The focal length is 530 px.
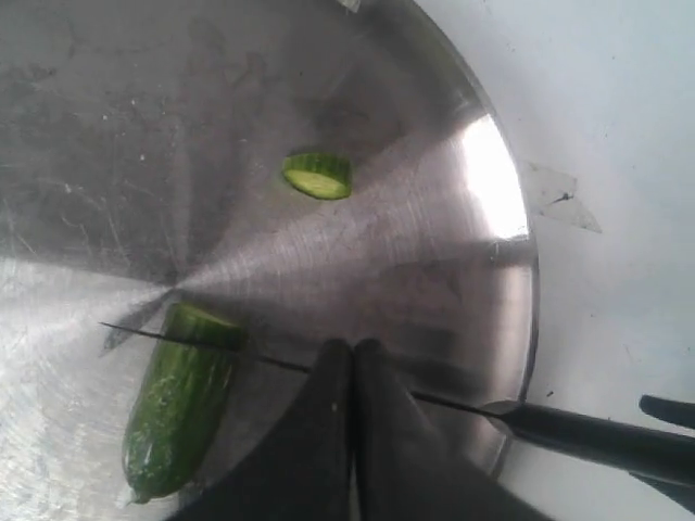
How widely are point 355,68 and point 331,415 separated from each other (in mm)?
145

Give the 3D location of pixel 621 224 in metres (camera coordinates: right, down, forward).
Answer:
(0.115, -0.005, 0.226)

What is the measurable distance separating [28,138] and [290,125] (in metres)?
0.08

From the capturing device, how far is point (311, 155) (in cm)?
17.4

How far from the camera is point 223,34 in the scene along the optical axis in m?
0.18

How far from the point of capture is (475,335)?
202 mm

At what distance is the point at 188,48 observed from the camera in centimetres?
18.2

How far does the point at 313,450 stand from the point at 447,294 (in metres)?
0.13

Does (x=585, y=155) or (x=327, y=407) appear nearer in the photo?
(x=327, y=407)

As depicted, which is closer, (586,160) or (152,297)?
(152,297)

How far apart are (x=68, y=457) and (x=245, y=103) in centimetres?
12.5

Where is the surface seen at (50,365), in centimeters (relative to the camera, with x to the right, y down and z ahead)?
(-8.9, 3.9, 16.3)

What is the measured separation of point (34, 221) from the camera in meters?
0.16

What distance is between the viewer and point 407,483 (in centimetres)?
6.6

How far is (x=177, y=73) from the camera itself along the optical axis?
7.08 inches

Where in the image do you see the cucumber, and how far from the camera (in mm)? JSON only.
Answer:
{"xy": [179, 417], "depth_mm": 147}

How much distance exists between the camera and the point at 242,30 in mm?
187

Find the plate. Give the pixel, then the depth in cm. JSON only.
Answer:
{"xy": [494, 272], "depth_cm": 20.7}

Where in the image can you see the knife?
[586,435]

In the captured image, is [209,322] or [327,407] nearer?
[327,407]
